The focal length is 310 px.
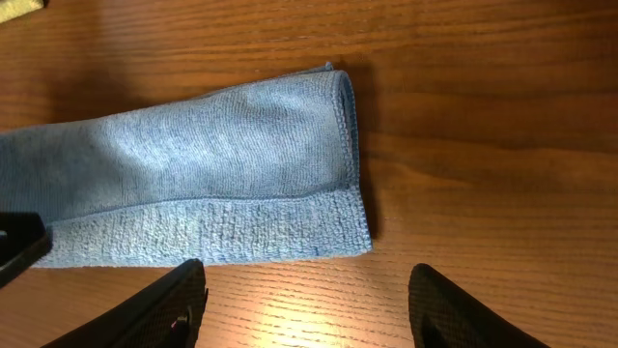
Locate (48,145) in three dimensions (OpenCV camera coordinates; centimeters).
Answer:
(-18.1, -1.9, 21.8)

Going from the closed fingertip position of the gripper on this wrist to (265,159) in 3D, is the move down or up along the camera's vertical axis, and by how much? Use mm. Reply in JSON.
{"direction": "up", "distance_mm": 42}

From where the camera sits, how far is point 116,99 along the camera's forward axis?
24.4cm

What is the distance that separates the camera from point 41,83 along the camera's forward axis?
274 mm

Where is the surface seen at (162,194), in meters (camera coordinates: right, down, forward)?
(-0.092, 0.014, 0.201)

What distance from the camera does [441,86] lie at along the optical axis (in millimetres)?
169

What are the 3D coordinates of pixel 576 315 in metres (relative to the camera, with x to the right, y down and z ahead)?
(0.125, 0.066, 0.143)

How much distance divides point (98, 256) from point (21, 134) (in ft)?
0.358

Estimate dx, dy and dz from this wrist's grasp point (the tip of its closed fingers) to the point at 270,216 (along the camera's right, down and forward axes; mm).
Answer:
(-20, -10, 82)

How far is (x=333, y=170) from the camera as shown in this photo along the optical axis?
161 mm

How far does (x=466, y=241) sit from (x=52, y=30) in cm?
36.4

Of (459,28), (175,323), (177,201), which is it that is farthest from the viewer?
(177,201)

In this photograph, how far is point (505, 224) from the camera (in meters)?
0.155

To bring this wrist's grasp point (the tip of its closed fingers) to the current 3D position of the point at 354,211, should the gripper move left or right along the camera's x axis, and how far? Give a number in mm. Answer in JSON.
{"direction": "right", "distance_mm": 25}

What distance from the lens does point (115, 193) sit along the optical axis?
0.690ft

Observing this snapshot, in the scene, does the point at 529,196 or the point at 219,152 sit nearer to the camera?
the point at 529,196

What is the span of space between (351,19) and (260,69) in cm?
6.4

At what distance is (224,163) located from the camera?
18.4cm

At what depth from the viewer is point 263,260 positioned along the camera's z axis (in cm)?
17.6

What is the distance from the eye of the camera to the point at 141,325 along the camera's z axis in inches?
2.43

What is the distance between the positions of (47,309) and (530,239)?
0.343 meters

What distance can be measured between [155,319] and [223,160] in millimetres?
124

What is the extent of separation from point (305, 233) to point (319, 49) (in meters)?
0.111

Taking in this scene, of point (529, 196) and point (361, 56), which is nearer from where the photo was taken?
point (529, 196)

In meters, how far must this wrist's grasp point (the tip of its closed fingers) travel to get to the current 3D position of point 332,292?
0.093

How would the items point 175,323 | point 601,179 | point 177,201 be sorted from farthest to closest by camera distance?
point 177,201, point 601,179, point 175,323

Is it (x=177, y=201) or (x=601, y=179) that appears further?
(x=177, y=201)
